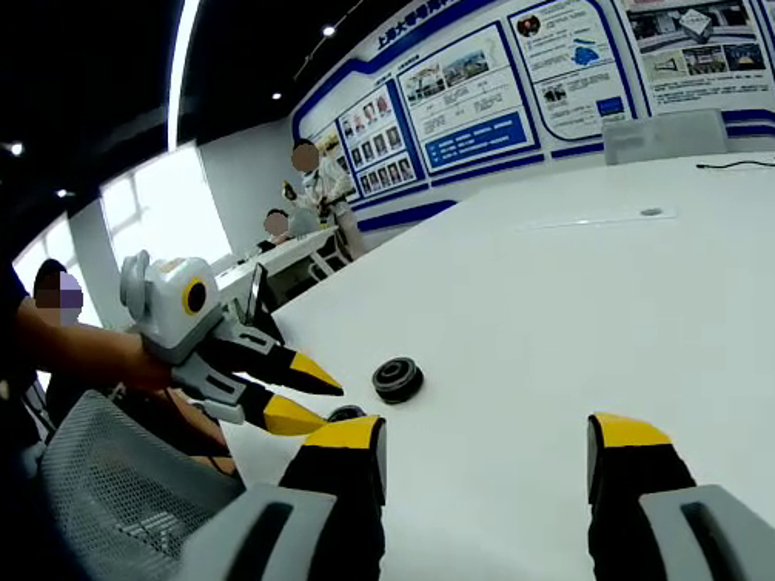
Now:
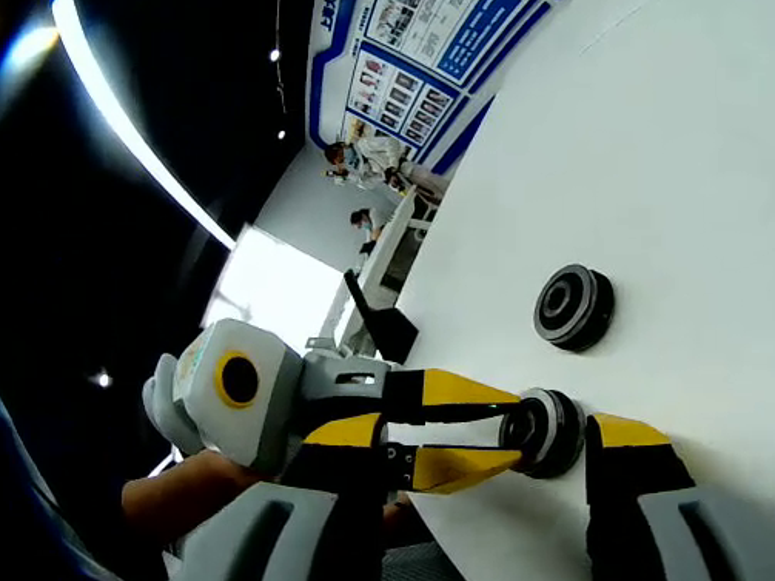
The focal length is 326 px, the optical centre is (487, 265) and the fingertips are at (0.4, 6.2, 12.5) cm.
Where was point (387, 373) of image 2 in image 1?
[274, 345]
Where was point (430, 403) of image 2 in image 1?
[295, 368]
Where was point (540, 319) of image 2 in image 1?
[377, 374]
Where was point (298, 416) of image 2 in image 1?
[203, 344]
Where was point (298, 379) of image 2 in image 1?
[216, 323]
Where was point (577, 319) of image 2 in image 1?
[395, 383]
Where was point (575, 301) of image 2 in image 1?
[400, 375]
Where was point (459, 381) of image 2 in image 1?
[316, 366]
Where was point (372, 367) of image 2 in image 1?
[265, 338]
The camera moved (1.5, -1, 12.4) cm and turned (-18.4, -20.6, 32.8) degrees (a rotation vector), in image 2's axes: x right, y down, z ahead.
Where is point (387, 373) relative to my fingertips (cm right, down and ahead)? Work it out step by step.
Match in image 1: (274, 345)
Lens distortion: too large to triangulate
Depth: about 15.6 cm
Right of the camera: about -5.1 cm
Down from the camera: about 5.6 cm
From the fingertips = (right, down, depth) - fingertips = (-5.1, 5.6, 15.6) - (0.4, 6.2, 12.5) = (-5.5, -0.6, 3.1) cm
Is that point where the fingertips would close? no
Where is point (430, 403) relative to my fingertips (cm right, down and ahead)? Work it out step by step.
Match in image 1: (295, 368)
Lens distortion: too large to triangulate
Depth: about 14.0 cm
Right of the camera: about -2.6 cm
Down from the camera: about 6.4 cm
From the fingertips = (right, down, depth) - fingertips = (-2.6, 6.4, 14.0) - (0.4, 6.2, 12.5) = (-3.0, 0.2, 1.5) cm
Is that point where the fingertips would close? maybe
